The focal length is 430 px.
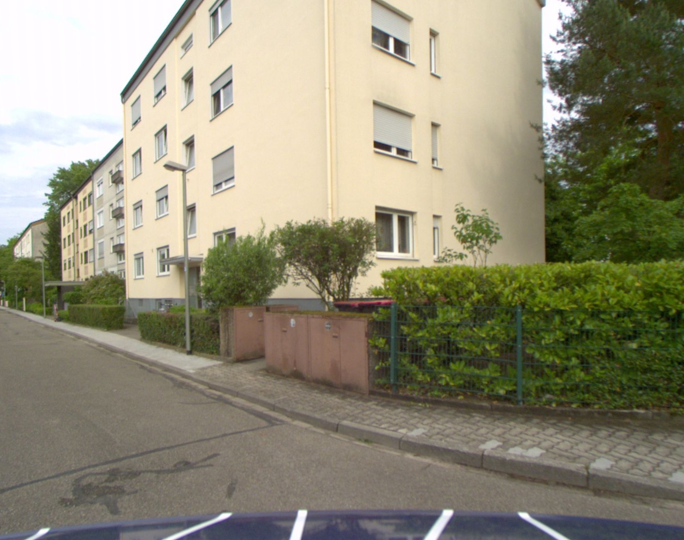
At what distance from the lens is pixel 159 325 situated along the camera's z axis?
11.4m

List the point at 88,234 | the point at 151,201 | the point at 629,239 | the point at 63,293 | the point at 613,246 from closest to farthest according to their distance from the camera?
the point at 629,239 < the point at 613,246 < the point at 151,201 < the point at 63,293 < the point at 88,234

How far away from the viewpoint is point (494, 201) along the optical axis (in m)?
15.5

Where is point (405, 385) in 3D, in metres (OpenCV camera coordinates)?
(0.86, 1.63, 6.05)

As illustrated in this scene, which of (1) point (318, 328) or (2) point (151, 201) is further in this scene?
(2) point (151, 201)

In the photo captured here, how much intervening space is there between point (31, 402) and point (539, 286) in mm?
7398

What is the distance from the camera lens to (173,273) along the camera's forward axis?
731 inches

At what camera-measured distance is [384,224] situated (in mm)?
12504

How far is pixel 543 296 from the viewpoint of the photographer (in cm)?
502

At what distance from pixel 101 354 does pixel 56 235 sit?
186ft

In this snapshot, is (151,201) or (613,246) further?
(151,201)

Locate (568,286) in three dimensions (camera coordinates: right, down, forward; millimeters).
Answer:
(2538, 199, 5142)

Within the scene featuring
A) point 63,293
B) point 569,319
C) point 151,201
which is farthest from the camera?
point 63,293

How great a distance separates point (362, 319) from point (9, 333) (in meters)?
20.0

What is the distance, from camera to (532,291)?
506cm

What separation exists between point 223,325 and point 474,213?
936 cm

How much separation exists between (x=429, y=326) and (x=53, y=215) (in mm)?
67946

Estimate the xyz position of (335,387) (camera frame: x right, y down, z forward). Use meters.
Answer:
(-0.12, 1.69, 6.09)

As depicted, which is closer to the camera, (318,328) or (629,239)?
(318,328)

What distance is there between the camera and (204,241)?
16122 millimetres

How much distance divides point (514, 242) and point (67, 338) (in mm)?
17453

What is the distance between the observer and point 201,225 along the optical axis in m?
16.4

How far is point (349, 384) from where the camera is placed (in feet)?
19.4
